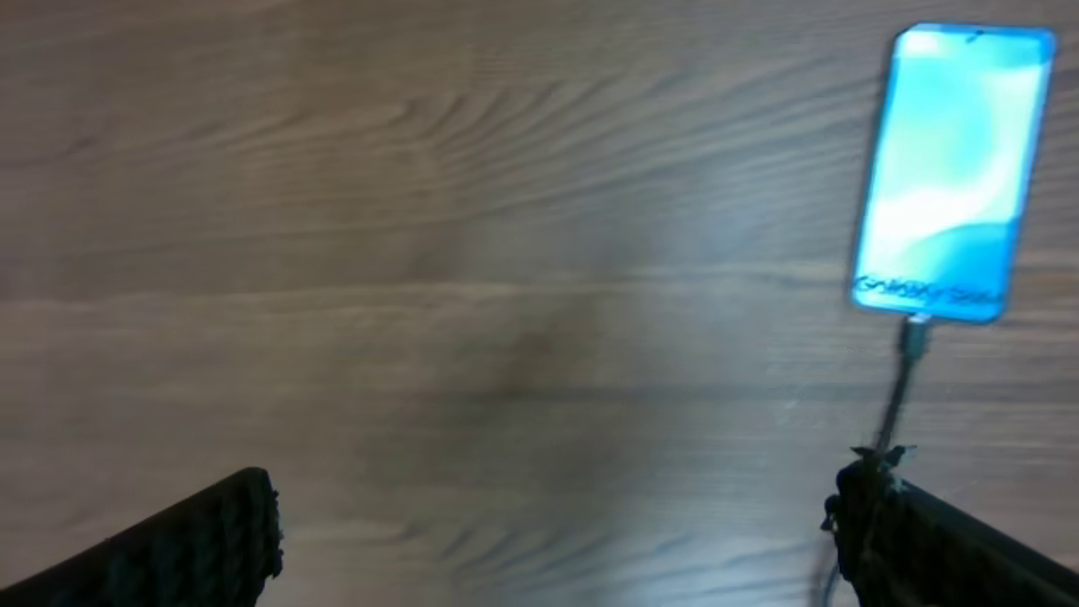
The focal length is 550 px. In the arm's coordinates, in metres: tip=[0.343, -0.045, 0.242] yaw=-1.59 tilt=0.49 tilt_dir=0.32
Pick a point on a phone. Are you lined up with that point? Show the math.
Phone: at (968, 78)
Where the gripper would land: (610, 362)
Offset right in the image ≈ 0.193 m
Offset up in the image ≈ 0.161 m
Image right, in the arm's axes = (cos(yaw), sin(yaw)) = (cos(-1.59), sin(-1.59)) = (-0.019, -1.000)
Image up, in the arm's axes = (-sin(yaw), cos(yaw)) = (1.000, -0.019)
Move = offset right * image right + offset up * image up = 0.193 * (-0.019, -1.000) + 0.161 * (1.000, -0.019) = (0.157, -0.196) m
Goal = tip + move = (0.343, -0.045) + (0.157, -0.196) = (0.500, -0.241) m
Distance to move = sqrt(0.157^2 + (-0.196)^2) = 0.251 m
Lined up (within 0.02 m)? 0.251 >= 0.02, so no
